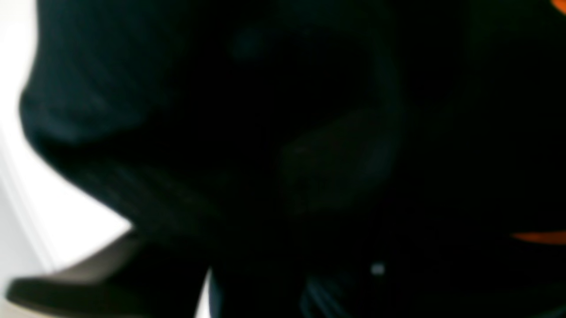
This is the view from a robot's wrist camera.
- Along the viewing direction, how far away is the spot at (9,155)?
Options: 24.8 cm | 13.3 cm | 46.4 cm | 7.1 cm
- 24.8 cm
